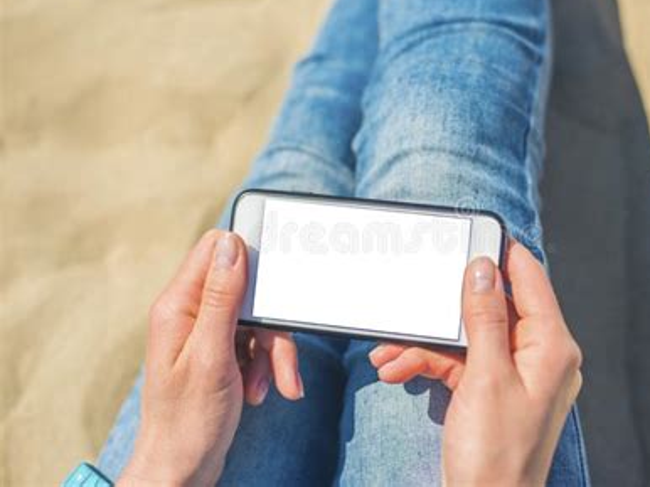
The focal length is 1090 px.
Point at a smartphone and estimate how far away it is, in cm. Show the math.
Pixel: (359, 263)
Endpoints: (248, 256), (500, 260)
Apparent size = √((500 - 248)² + (260 - 256)²) = 252 px
Physical size ≈ 13.3 cm
Depth = focal length × physical size / apparent size = 1090 × 13.3 / 252 = 57.5 cm
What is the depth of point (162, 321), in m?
0.537
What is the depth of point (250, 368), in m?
0.570
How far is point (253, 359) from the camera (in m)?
0.572
